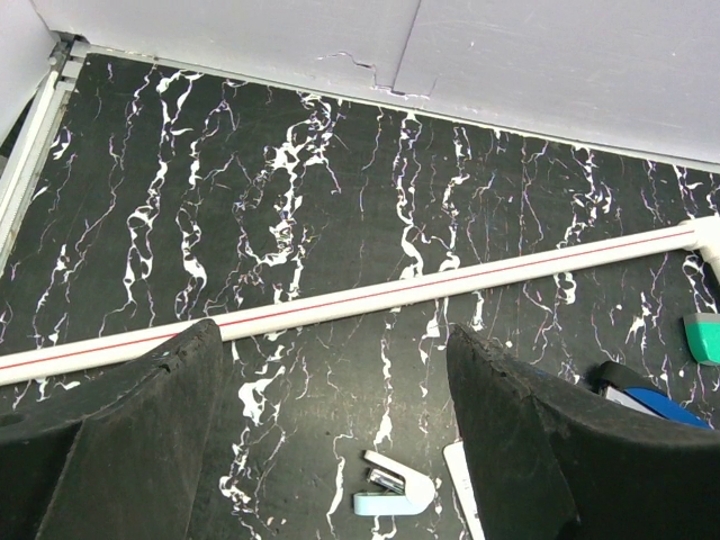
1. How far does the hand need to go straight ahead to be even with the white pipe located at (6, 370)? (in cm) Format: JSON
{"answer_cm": 11.8}
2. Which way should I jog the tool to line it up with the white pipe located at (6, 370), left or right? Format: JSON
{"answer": "left"}
